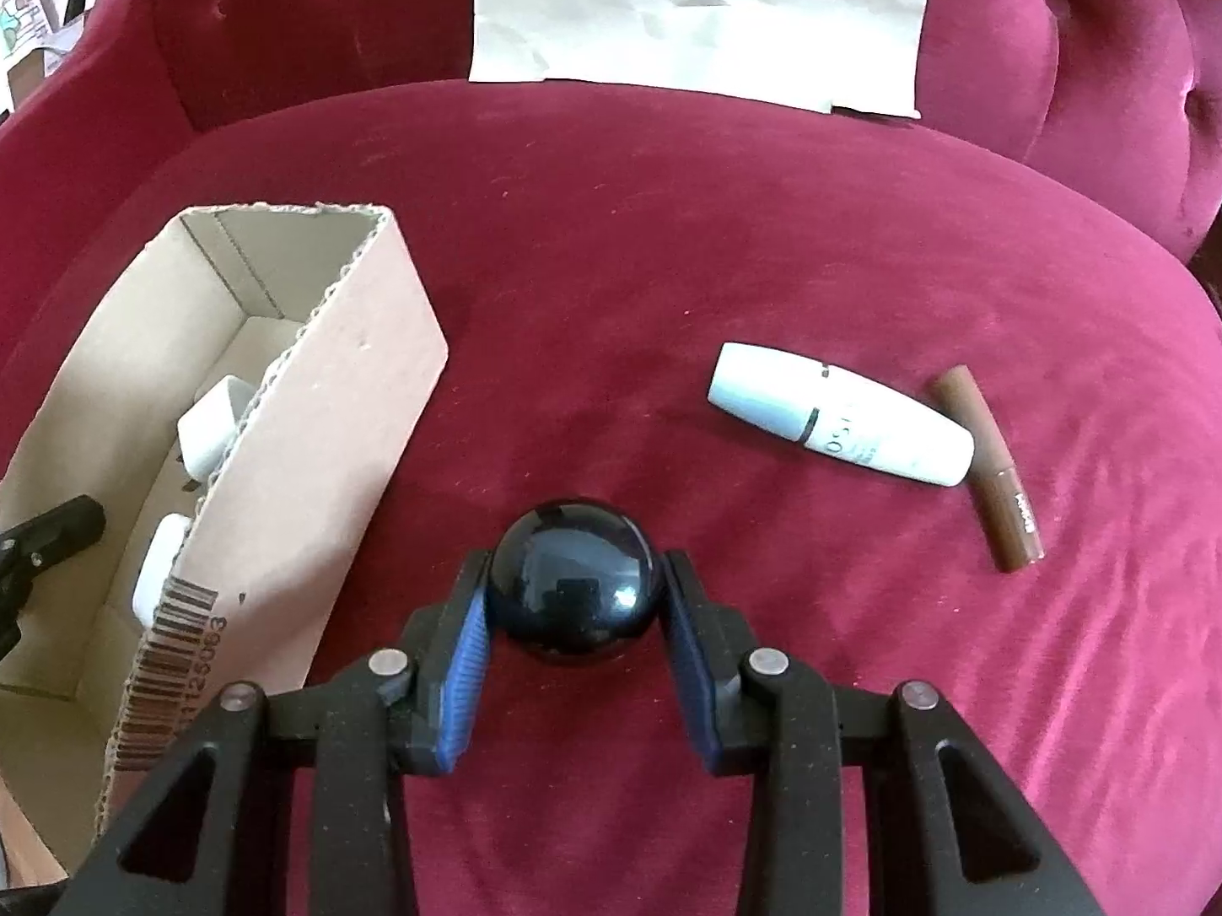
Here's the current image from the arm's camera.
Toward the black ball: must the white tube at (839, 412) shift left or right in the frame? Left
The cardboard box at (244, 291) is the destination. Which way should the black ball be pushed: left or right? Left
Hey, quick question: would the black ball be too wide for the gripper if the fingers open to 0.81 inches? Yes
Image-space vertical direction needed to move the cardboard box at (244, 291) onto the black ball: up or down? Down
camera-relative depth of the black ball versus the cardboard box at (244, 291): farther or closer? Closer
